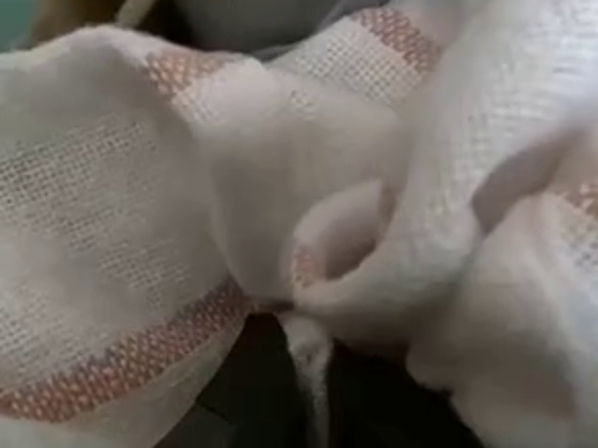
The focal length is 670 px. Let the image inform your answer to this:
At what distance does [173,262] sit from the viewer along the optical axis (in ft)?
0.32

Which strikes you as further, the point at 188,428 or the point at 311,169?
the point at 311,169

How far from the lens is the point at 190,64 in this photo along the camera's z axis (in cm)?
9.0

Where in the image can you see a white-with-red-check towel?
(342, 280)

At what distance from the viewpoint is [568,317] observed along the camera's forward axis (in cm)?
6.7

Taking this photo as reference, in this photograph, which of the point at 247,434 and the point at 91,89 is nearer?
the point at 247,434

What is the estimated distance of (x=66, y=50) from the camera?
89 millimetres

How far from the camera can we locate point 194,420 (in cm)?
6.9

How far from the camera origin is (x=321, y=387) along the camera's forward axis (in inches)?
3.46

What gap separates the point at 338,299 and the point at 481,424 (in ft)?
0.07

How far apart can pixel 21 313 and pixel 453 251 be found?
6.0 centimetres

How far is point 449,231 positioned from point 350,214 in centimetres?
1.7

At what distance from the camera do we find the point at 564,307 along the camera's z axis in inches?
2.65

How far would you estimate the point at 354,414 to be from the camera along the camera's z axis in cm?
7.5

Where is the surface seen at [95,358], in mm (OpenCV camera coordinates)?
(-30, 20, 94)

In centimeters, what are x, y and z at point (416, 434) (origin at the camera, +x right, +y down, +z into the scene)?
(1.2, 2.1, 6.8)

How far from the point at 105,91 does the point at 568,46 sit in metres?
0.06

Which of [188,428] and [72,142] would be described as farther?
[72,142]
